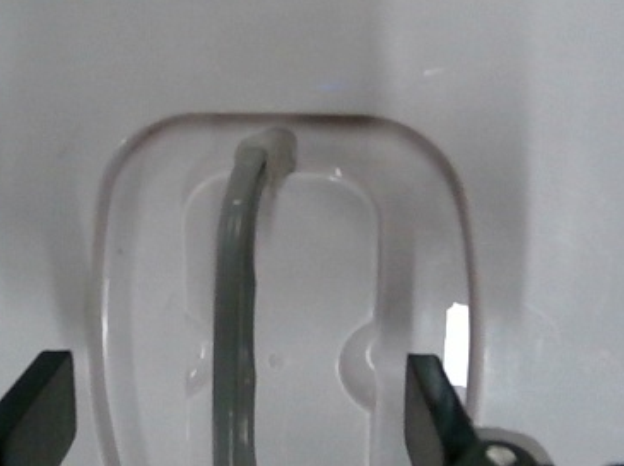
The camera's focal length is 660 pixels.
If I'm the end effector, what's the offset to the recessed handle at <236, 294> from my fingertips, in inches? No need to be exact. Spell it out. left zero inches, up one inch and back zero inches
